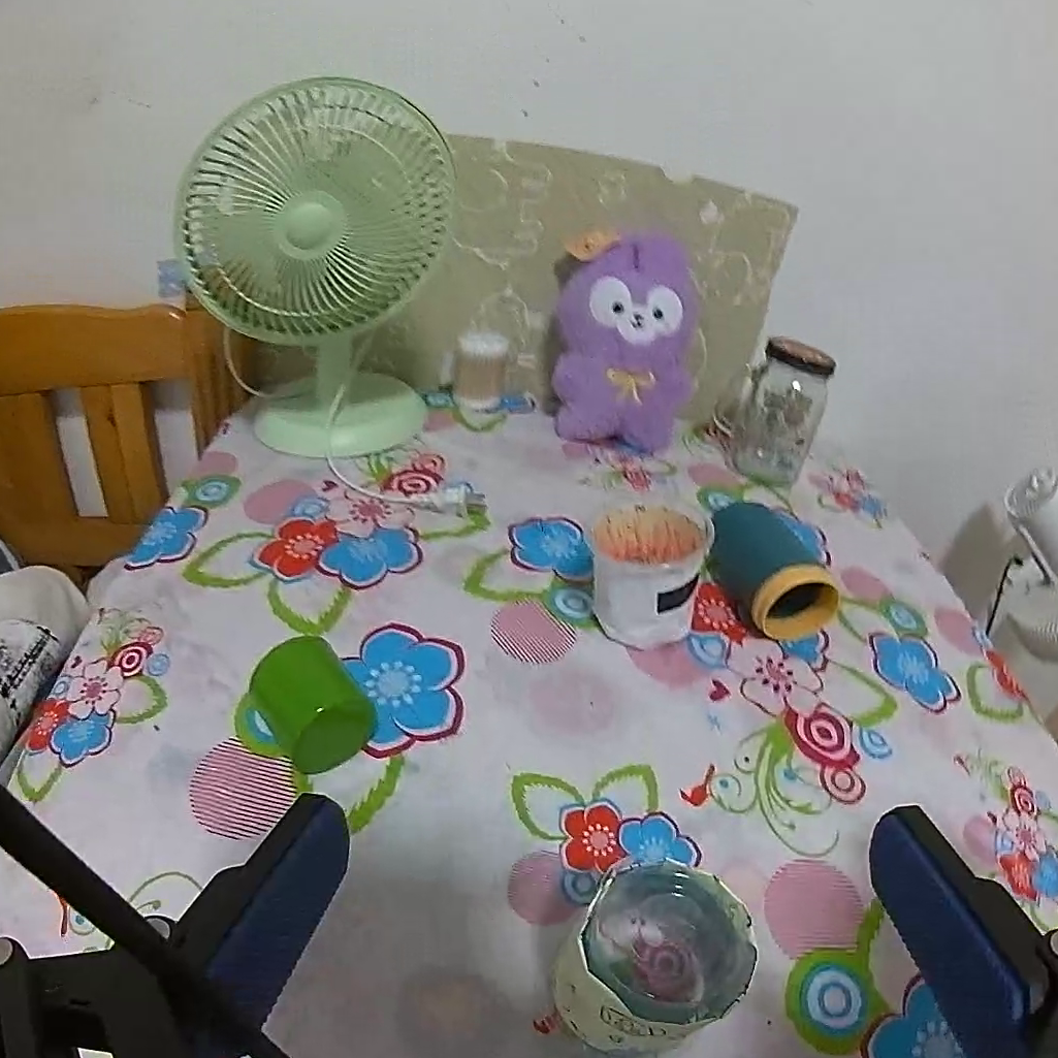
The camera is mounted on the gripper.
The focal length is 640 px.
Edge to edge, the white jar spans 2.5 in.
The depth of the floral tabletop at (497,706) is 13.7 in.
From the camera's viewpoint, the farther of the white jar and the green cup is the white jar.
From the green cup at (313,711) to the white jar at (648,572) it is 7.7 in.
Based on the photo, the length of the white jar is estimated at 3.8 in.
